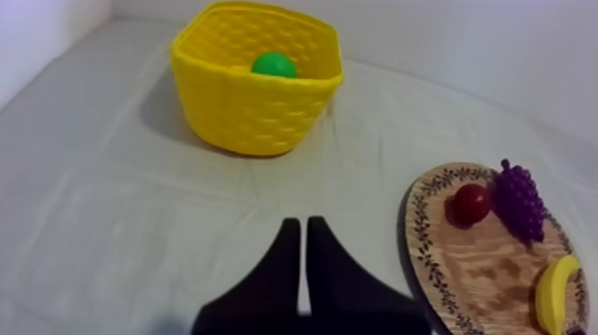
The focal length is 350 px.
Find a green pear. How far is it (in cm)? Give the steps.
Position in the image: (274, 65)
Edge pixels: (254, 61), (295, 67)
Span in pixels = √((295 − 254)² + (67 − 61)²) = 41 px
Actual span ≈ 5.7 cm
Distance = focal length × actual span ÷ span in pixels = 350 × 5.7 ÷ 41 = 48.7 cm
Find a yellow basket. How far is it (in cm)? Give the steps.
Position in the image: (253, 111)
Edge pixels: (174, 79), (343, 79)
Span in pixels = 343 − 174 = 169 px
Actual span ≈ 18.3 cm
Distance = focal length × actual span ÷ span in pixels = 350 × 18.3 ÷ 169 = 37.9 cm
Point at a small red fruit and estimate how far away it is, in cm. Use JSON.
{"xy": [470, 204], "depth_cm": 37.9}
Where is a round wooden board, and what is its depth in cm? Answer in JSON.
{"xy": [480, 273], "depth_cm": 34.4}
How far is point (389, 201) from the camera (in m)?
0.410
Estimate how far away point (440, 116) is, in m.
0.588
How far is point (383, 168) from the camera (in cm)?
45.2
